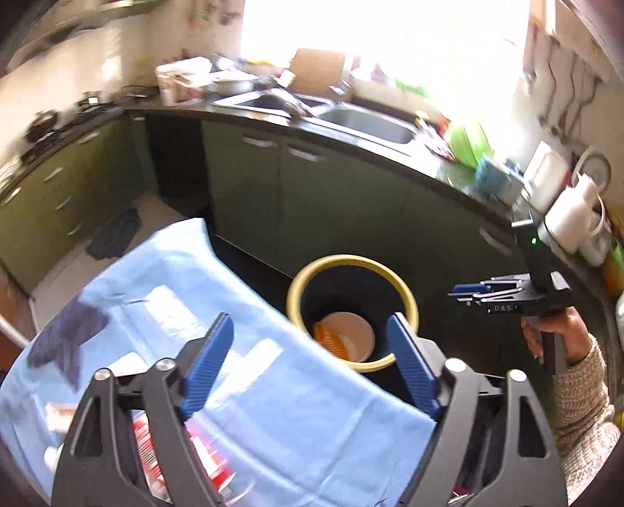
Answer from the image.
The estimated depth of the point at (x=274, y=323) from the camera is 31 cm.
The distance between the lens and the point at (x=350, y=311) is 55 cm.
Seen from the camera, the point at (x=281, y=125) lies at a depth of 64 cm.
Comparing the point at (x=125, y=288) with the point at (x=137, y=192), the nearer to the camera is the point at (x=125, y=288).
